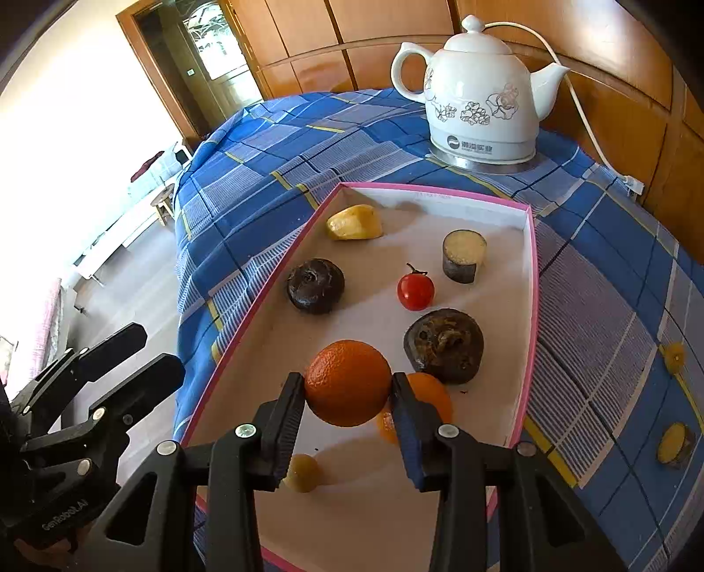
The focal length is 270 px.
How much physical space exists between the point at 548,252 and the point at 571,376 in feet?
0.36

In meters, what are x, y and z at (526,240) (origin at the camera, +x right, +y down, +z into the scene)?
(0.145, -0.053, 0.178)

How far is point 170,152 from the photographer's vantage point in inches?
58.81

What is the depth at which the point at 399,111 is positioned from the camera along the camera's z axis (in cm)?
41.8

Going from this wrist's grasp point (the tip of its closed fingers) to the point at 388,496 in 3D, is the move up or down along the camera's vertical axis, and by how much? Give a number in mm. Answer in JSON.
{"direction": "down", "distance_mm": 74}

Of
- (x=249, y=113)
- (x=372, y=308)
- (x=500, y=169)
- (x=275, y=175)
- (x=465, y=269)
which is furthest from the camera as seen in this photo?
(x=249, y=113)

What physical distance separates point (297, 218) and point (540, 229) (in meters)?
0.25

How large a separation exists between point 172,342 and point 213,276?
38.72 inches

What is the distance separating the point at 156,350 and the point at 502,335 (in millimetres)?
1326

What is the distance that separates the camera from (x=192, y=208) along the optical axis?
414 mm

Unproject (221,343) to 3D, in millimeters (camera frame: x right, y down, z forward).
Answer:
(-100, 29, 200)

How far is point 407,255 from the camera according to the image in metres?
0.22

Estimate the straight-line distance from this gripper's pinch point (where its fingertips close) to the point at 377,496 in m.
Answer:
0.08

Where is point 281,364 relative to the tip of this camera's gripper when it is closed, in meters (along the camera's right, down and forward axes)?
(-0.049, 0.006, 0.065)

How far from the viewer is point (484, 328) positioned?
168 millimetres

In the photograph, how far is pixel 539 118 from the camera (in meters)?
0.19

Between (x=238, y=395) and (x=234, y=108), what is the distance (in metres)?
4.46

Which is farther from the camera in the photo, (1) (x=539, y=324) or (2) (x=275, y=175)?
(2) (x=275, y=175)

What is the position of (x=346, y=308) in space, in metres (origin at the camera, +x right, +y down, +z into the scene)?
(0.000, 0.001, 0.206)

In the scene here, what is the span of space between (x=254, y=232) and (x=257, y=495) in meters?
0.25

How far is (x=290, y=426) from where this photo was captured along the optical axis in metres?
0.09

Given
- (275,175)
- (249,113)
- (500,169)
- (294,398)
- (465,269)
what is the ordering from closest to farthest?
(294,398), (465,269), (500,169), (275,175), (249,113)

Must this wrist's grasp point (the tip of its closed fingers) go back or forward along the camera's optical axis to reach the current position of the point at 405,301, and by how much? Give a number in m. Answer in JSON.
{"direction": "forward", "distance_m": 0.052}

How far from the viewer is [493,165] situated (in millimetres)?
251

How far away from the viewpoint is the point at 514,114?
189 millimetres

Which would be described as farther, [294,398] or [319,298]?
[319,298]

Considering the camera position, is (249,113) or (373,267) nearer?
(373,267)
